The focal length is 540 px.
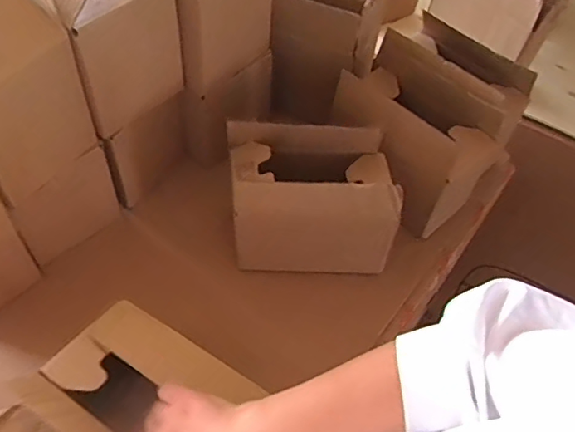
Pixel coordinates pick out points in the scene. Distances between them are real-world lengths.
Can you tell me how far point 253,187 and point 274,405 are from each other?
0.861 ft

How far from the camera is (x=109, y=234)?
0.762 metres

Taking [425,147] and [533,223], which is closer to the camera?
[425,147]

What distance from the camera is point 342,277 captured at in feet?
2.383

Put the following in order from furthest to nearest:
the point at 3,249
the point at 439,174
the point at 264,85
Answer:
the point at 264,85 > the point at 439,174 > the point at 3,249

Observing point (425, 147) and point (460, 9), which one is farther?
point (460, 9)

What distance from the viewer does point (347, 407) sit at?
41.8cm

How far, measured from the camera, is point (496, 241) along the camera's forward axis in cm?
114.1

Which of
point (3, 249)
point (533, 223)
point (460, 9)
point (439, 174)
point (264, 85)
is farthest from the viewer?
point (533, 223)

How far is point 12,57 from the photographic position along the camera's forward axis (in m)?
0.494

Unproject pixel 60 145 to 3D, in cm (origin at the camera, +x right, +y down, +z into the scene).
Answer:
(-25.5, -7.9, 59.1)

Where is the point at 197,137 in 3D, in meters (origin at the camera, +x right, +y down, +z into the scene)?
(-0.132, -0.114, 0.777)

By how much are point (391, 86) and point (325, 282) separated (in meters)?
0.301

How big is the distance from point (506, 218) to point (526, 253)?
96mm

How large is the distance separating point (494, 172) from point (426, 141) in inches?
10.98

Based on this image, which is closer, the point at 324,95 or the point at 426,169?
the point at 426,169

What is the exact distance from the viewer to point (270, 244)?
680 millimetres

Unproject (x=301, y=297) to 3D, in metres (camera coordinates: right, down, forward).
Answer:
(0.018, 0.107, 0.701)

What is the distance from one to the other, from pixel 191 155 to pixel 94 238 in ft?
0.618

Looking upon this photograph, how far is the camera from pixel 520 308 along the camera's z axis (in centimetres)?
40.4

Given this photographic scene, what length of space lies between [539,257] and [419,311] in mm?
522

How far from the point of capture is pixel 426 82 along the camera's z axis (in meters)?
0.736

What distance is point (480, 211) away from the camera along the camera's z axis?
82.3cm
